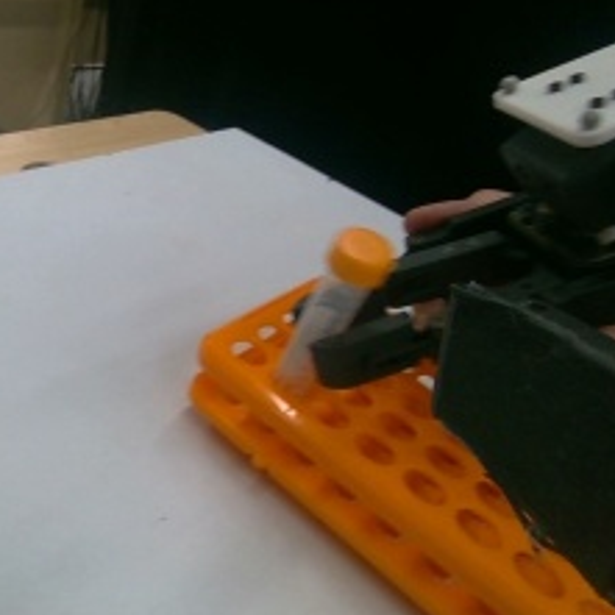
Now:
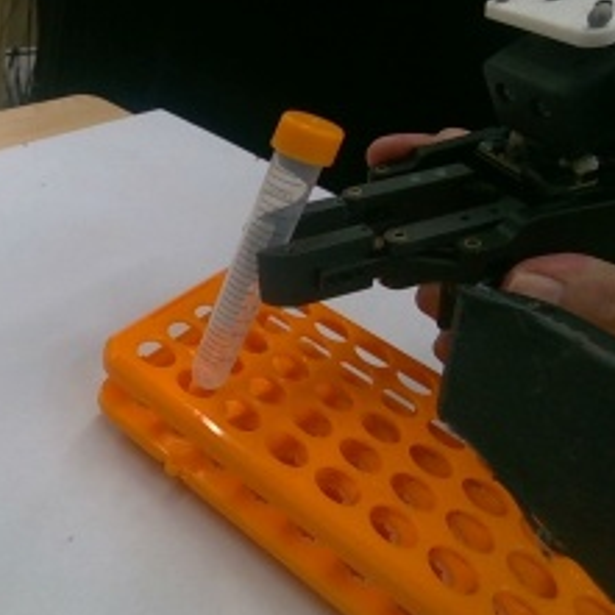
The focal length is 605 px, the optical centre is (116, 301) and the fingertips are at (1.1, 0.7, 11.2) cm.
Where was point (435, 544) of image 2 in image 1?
[519, 549]
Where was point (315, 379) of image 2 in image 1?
[400, 388]
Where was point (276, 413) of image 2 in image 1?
[364, 415]
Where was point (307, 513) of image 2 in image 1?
[394, 510]
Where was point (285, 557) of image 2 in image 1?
[367, 553]
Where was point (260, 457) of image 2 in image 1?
[349, 455]
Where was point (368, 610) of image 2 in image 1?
[449, 608]
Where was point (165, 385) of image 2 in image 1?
[258, 382]
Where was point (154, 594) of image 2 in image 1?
[242, 574]
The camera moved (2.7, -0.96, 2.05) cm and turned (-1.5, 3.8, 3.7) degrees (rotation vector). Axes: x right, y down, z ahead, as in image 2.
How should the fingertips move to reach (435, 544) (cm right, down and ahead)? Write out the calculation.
Match in image 1: (519, 549)
Lens distortion: small
With the camera's turn undone = (519, 549) rotated by (1.5, -3.8, -3.7) degrees = (474, 497)
Parallax in y = 497 − 544 = -47 px
Pixels from centre = 497 − 301 = 196 px
Depth = (focal length × move down − pixels from centre × move ahead) ÷ parallax = (605 × (-0.96) − 196 × 2.05) ÷ (-47) = (-580.8 − 401.8) ÷ (-47) = -982.6 ÷ (-47) = 20.9 cm
Right of the camera ≈ 11.2 cm
Down from the camera ≈ 8.5 cm
From the fingertips = (right, down, depth) − fingertips = (11.2, 8.5, 20.9) − (1.1, 0.7, 11.2) = (10.1, 7.8, 9.7) cm
If I closed now, would that point be between the fingertips? no
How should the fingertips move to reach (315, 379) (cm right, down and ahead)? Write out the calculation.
Match in image 1: (400, 388)
Lens distortion: small
With the camera's turn undone = (400, 388) rotated by (1.5, -3.8, -3.7) degrees = (356, 353)
Parallax in x = 356 − 315 = 41 px
Pixels from centre = 356 − 116 = 240 px
Depth = (focal length × move right − pixels from centre × move ahead) ÷ parallax = (605 × 2.7 − 240 × 2.05) ÷ 41 = (1633.5 − 492) ÷ 41 = 1141.5 ÷ 41 = 27.8 cm
Right of the camera = (x − centre x) × depth ÷ focal length = (315 − 116) × 27.8 ÷ 605 = 9.1 cm
Down from the camera = (y − centre y) × depth ÷ focal length = (379 − 301) × 27.8 ÷ 605 = 3.6 cm
From the fingertips = (right, down, depth) − fingertips = (9.1, 3.6, 27.8) − (1.1, 0.7, 11.2) = (8.0, 2.9, 16.6) cm
If I closed now, would that point be between the fingertips? no
